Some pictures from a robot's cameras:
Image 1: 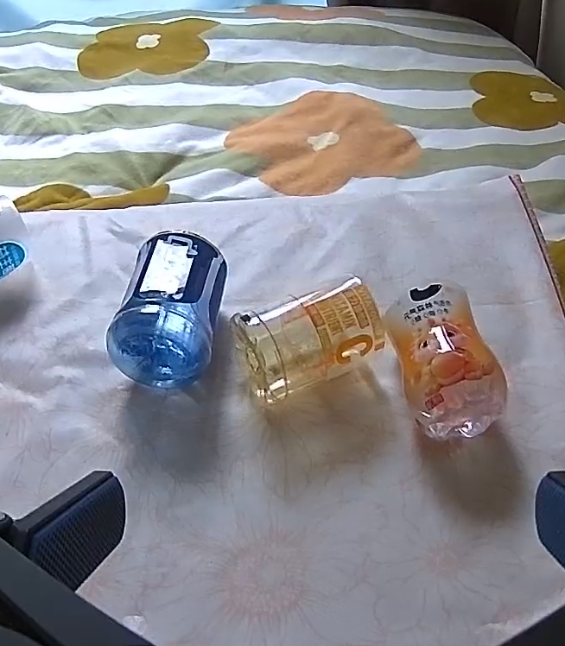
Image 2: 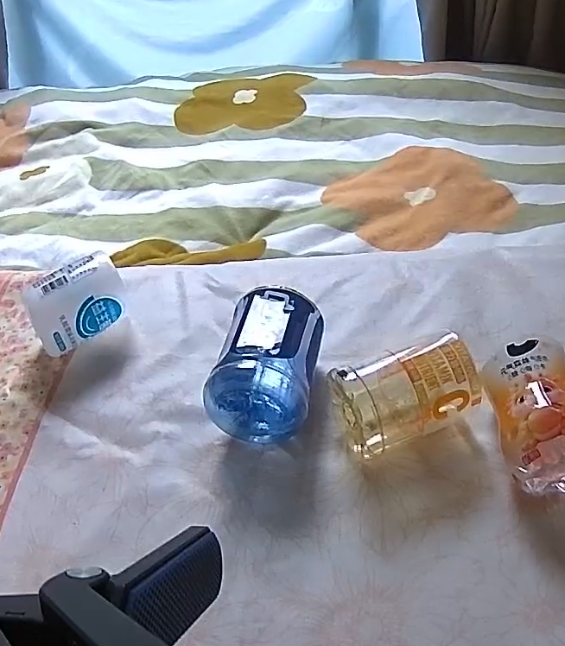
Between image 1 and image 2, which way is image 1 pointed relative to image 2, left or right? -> right
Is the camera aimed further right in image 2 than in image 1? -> no
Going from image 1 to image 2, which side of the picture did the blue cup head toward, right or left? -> right
